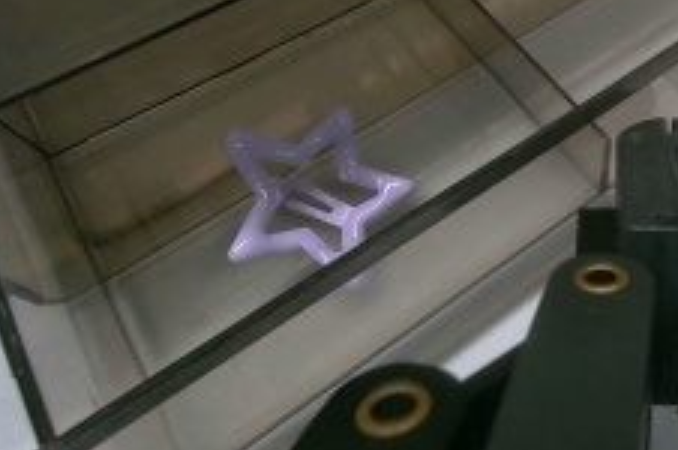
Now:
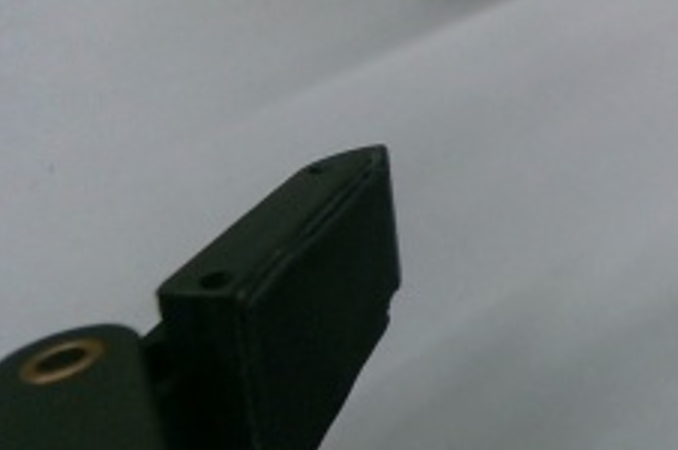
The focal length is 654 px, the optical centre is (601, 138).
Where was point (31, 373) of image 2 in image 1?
on the gripper
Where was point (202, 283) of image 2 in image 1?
on the gripper
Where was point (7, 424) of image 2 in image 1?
on the gripper
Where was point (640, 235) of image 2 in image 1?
out of view
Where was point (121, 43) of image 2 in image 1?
out of view
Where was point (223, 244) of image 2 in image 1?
on the gripper
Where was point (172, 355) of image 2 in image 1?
on the gripper
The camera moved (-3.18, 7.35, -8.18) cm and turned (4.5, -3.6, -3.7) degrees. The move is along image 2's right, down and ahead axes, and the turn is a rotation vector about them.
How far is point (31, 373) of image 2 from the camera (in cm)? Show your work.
In image 1: it moves with the camera, so can't triangulate
Depth by eye ≈ 5.6 cm
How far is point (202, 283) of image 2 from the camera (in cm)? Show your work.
In image 1: it moves with the camera, so can't triangulate
Depth by eye ≈ 6.0 cm
